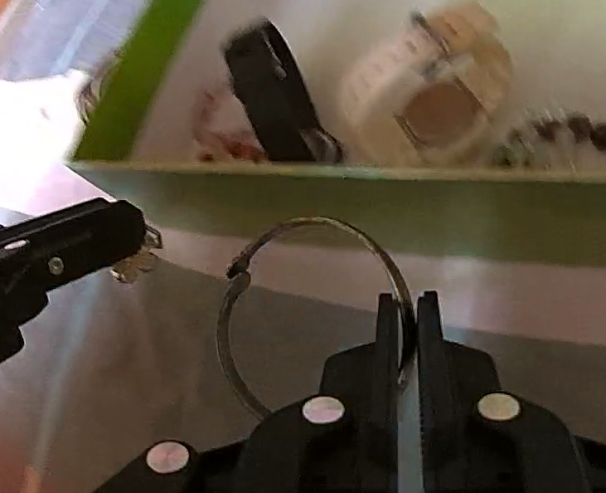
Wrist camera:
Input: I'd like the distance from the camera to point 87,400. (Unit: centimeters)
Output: 26.3 cm from the camera.
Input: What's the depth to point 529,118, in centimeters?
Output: 20.0 cm or so.
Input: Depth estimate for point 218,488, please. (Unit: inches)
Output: Approximately 2.9 in.
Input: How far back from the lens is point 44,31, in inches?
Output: Point 44,31 sits about 19.7 in away.
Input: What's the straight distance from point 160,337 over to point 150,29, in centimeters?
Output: Close to 16.1 cm.
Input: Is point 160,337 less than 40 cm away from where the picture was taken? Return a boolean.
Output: true
